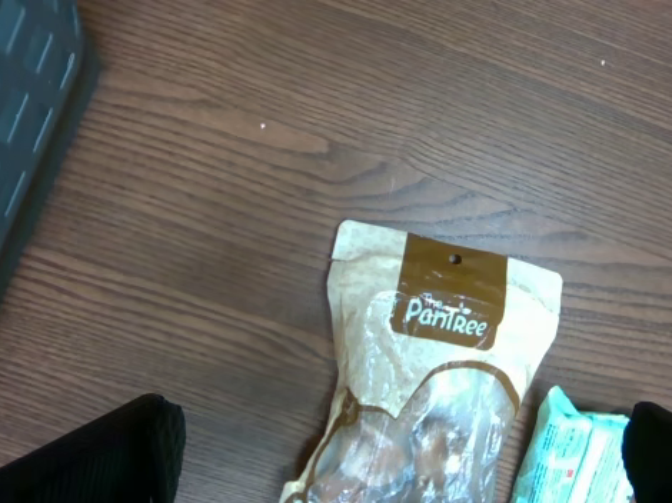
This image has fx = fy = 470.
From the lens, the snack pouch near (432, 373) is about 283 millimetres away.
The TCP must translate sideways to align with the snack pouch near (432, 373), by 21 millimetres to the right.
